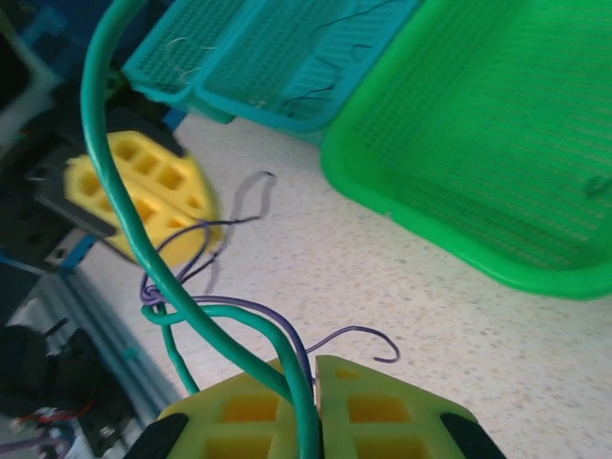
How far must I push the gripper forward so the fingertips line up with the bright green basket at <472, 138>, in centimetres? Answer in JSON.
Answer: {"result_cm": 31.9}
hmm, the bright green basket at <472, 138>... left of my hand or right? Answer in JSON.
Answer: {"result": "right"}
